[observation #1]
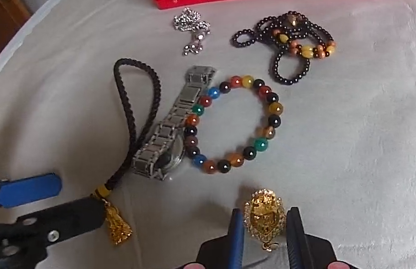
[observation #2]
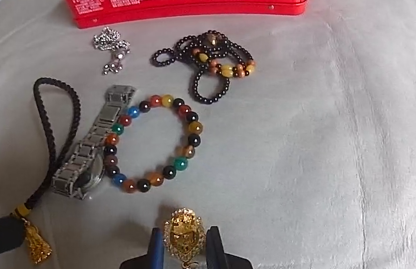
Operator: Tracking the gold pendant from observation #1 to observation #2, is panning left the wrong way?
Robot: no
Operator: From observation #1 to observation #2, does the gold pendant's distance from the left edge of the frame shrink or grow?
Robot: shrink
